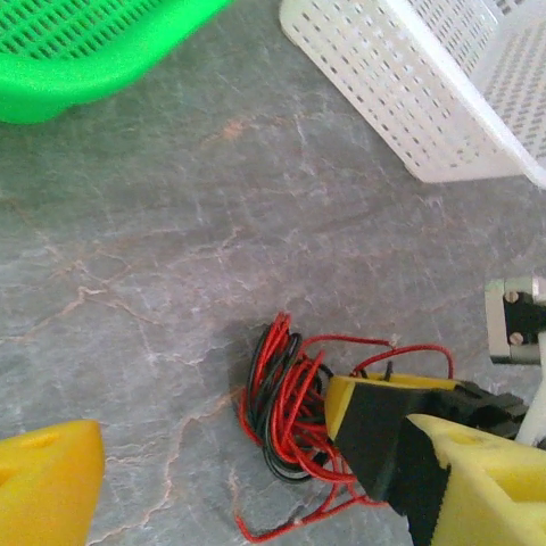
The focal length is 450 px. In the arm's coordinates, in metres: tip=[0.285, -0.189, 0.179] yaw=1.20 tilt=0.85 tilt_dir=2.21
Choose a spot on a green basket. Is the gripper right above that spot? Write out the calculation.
Green basket: pixel (22, 61)
Spot straight below the gripper: (88, 407)
Offset right in the picture: about -0.050 m
Offset up in the picture: about 0.123 m
Picture right, in the arm's axes = (cos(yaw), sin(yaw)) = (cos(1.20), sin(1.20)) = (0.362, 0.932)
Picture up, in the arm's axes = (-sin(yaw), cos(yaw)) = (-0.932, 0.362)
Move = offset right * picture right + offset up * picture up = -0.050 * (0.362, 0.932) + 0.123 * (-0.932, 0.362) = (-0.133, -0.002) m
New position = tip + move = (0.285, -0.189) + (-0.133, -0.002) = (0.152, -0.191) m
Distance to move = sqrt((-0.133)^2 + (-0.002)^2) = 0.133 m
Lined up (within 0.02 m)? 0.133 >= 0.02, so no
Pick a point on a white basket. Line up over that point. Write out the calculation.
White basket: pixel (433, 99)
Spot straight below the gripper: (88, 407)
Offset right in the picture: about 0.194 m
Offset up in the picture: about 0.194 m
Picture right, in the arm's axes = (cos(yaw), sin(yaw)) = (cos(1.20), sin(1.20)) = (0.362, 0.932)
Picture up, in the arm's axes = (-sin(yaw), cos(yaw)) = (-0.932, 0.362)
Move = offset right * picture right + offset up * picture up = 0.194 * (0.362, 0.932) + 0.194 * (-0.932, 0.362) = (-0.111, 0.251) m
New position = tip + move = (0.285, -0.189) + (-0.111, 0.251) = (0.174, 0.062) m
Distance to move = sqrt((-0.111)^2 + 0.251^2) = 0.274 m
Already lined up (within 0.02 m)? 0.274 >= 0.02, so no
